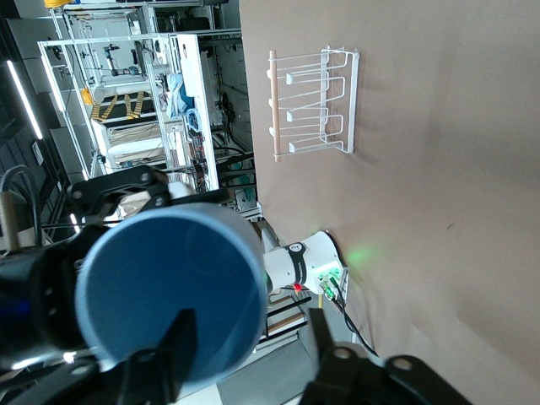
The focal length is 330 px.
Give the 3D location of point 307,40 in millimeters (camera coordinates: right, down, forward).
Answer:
(97, -449, 894)

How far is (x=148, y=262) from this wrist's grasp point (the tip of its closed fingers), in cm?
7.0

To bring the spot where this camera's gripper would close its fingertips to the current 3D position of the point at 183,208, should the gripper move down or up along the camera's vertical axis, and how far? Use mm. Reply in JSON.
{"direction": "up", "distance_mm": 57}

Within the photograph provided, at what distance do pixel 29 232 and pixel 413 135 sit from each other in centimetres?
61.0

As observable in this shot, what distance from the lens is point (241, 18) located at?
4.341 feet

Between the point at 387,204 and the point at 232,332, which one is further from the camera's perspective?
the point at 387,204

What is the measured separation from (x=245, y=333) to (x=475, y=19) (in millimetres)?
539

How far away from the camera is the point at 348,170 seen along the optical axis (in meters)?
0.86

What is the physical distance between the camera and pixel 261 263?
162mm

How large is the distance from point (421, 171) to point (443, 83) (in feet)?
0.55

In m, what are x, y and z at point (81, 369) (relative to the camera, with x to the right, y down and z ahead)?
(-0.062, 0.054, 0.105)

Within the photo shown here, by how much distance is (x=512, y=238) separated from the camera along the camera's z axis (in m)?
0.49

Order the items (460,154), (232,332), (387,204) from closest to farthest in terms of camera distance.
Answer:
(232,332)
(460,154)
(387,204)

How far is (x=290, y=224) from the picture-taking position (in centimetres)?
136.9

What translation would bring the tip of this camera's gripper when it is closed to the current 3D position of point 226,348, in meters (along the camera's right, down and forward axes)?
(-0.013, 0.014, 0.003)

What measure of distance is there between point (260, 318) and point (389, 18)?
0.65 m

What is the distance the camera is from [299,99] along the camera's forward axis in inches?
39.75

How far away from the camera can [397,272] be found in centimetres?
77.0

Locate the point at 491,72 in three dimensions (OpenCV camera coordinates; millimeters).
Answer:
(312, -186, 460)

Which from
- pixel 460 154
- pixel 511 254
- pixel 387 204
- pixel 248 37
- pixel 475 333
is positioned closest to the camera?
pixel 511 254

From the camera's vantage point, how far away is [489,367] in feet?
1.92

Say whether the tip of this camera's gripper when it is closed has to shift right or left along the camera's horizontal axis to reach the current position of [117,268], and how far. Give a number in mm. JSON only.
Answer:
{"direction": "left", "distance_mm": 69}

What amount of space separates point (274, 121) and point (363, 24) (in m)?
0.30

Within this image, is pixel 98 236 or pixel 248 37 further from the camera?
pixel 248 37

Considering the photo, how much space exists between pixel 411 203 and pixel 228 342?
59.5 cm

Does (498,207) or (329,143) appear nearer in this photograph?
(498,207)

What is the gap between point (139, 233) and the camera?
0.18 metres
